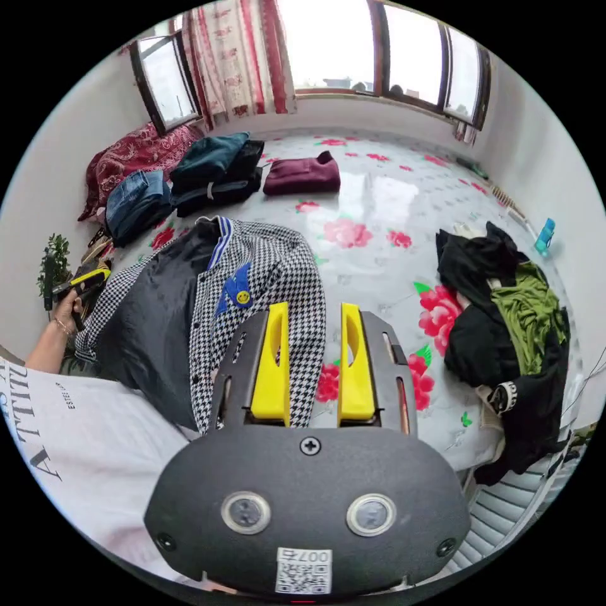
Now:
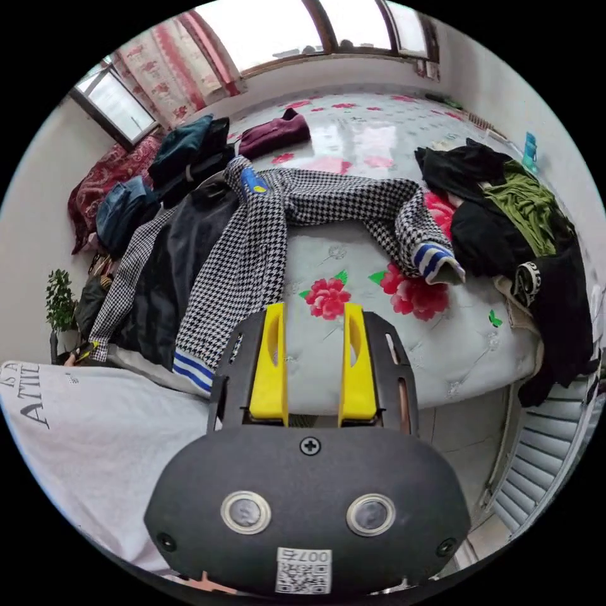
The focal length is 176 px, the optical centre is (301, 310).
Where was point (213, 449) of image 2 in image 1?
on the gripper
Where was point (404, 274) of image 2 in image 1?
hidden
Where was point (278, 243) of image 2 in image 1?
hidden
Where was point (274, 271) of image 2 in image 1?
hidden
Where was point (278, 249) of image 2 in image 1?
hidden
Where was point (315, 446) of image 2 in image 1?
on the gripper
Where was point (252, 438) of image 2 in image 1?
on the gripper
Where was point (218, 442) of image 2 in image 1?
on the gripper
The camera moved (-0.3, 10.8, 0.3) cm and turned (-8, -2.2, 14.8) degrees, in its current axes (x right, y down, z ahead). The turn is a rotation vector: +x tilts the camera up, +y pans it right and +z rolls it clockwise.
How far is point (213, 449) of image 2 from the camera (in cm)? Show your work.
Match in image 1: it moves with the camera, so can't triangulate
Depth by eye: about 4.2 cm
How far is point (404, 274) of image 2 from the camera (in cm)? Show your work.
Match in image 1: hidden, so can't triangulate
Depth by eye: about 27.2 cm
